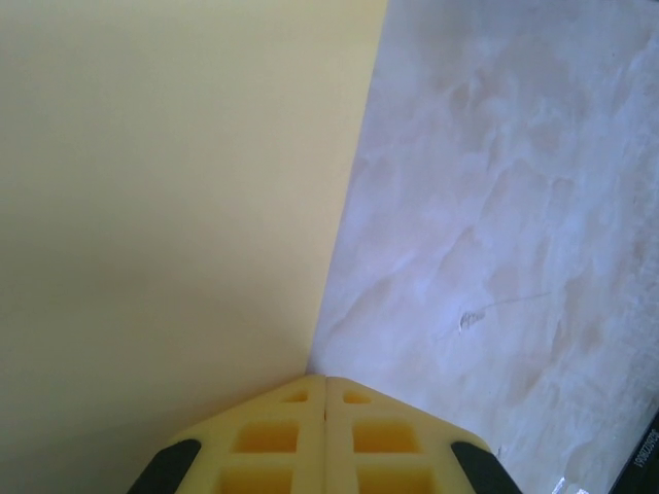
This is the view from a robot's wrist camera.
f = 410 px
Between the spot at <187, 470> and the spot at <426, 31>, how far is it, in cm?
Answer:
10.3cm.
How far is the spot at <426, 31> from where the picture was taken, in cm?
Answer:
9.7cm.
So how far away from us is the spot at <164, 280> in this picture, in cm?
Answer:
6.9cm.
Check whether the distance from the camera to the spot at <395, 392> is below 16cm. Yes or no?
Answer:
Yes.
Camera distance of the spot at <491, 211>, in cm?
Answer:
12.7cm.
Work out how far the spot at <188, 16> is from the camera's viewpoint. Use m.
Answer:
0.064m.
